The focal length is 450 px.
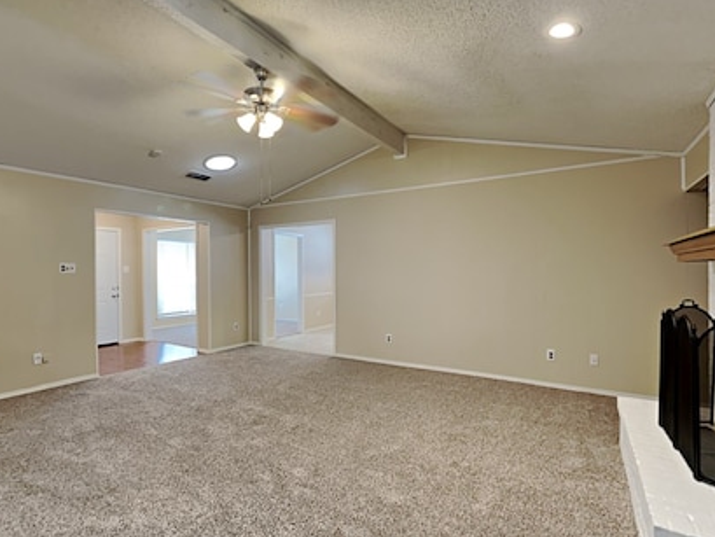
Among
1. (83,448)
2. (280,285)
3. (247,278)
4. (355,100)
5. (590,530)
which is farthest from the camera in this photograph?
(280,285)

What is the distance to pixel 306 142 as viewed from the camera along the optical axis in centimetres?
535

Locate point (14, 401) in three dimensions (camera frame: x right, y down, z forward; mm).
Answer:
(-3412, 1319, 4286)

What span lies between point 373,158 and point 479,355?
2.93 m

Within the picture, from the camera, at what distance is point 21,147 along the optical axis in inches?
163

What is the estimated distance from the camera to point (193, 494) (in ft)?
8.41

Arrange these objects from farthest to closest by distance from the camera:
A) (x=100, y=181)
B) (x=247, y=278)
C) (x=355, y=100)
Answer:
1. (x=247, y=278)
2. (x=100, y=181)
3. (x=355, y=100)

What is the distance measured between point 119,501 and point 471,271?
4183 millimetres

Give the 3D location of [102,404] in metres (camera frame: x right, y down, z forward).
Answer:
(-2.48, 1.32, 4.21)

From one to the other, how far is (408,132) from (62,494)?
4.82 metres

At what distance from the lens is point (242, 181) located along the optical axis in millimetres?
6241

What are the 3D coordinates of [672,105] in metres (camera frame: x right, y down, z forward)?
(2.21, -1.15, 3.27)

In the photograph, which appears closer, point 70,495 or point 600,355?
point 70,495

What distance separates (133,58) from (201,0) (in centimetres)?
101

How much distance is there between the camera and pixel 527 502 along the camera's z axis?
2547 mm

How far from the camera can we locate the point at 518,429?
369 centimetres

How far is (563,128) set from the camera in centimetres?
420

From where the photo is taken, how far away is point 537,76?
3.01 meters

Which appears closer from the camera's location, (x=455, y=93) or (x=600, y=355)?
(x=455, y=93)

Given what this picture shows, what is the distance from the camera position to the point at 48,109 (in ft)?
11.7

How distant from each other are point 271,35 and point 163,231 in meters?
6.38

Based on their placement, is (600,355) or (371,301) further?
(371,301)

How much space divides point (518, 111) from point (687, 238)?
185 centimetres
